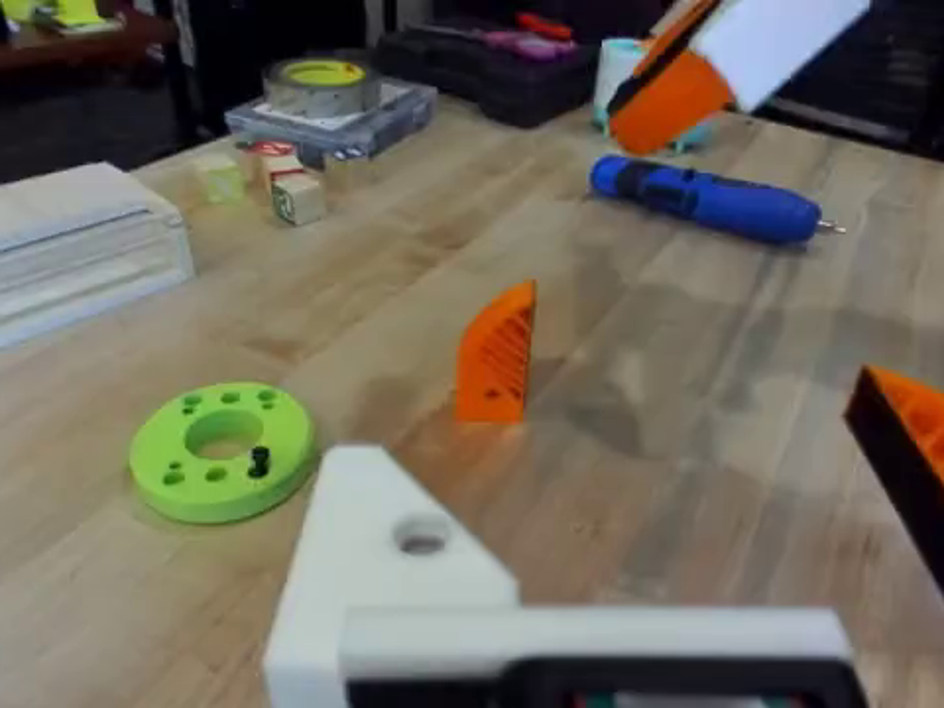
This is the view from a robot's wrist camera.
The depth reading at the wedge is 399 mm.
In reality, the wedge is 42 mm wide.
